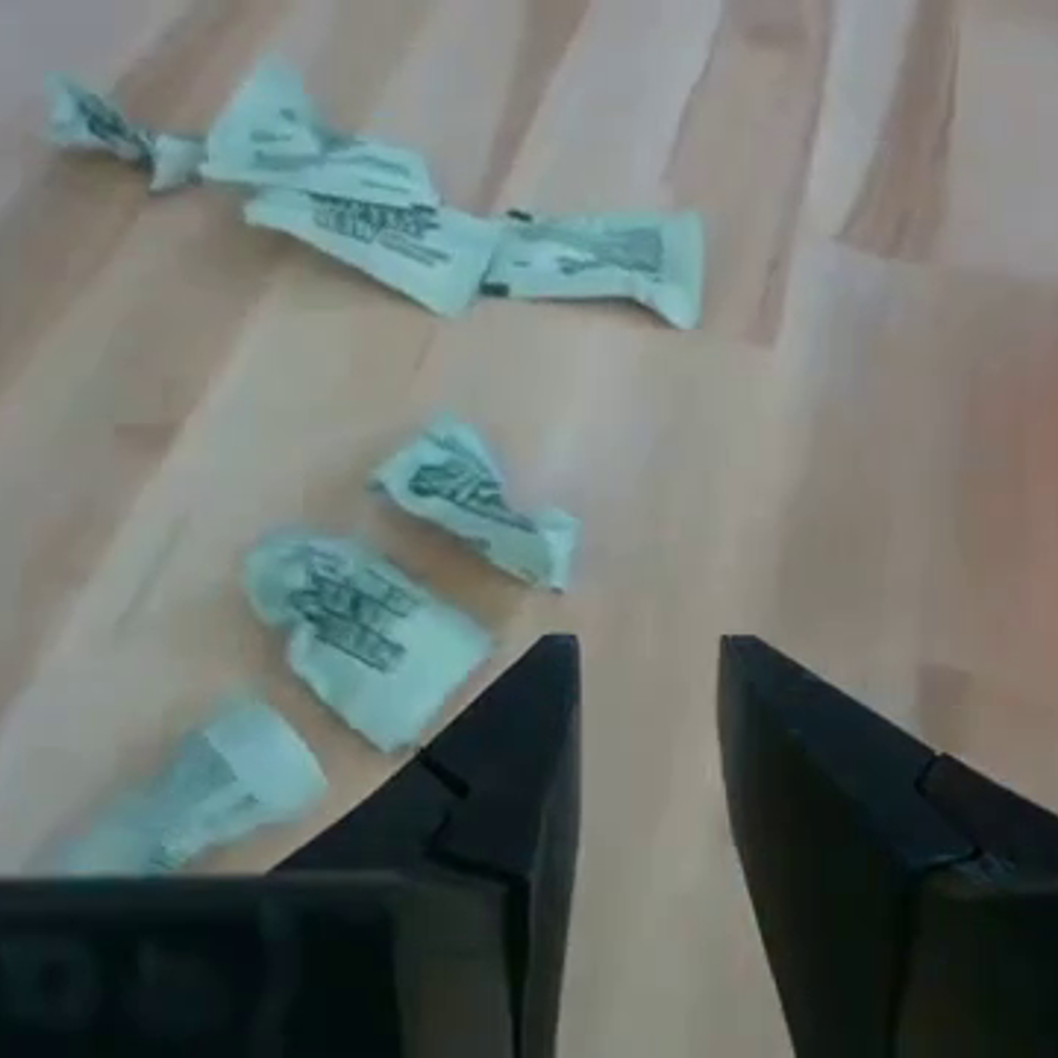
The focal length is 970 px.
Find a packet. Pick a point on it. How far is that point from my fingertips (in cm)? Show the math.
Where the fingertips would meet: pixel (672, 689), depth: about 10.9 cm
Packet: pixel (386, 648), depth: about 19.5 cm
Ahead = object depth - fingertip depth = 19.5 - 10.9 = 8.6 cm
Right of the fingertips: about -5.0 cm
Down from the fingertips: about 0.6 cm
Distance = sqrt(ahead^2 + right^2 + down^2) = sqrt(8.6^2 + (-5.0)^2 + 0.6^2) = 10.0 cm
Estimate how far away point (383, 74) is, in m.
0.303
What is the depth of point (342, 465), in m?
0.224
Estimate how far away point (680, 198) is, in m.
0.284
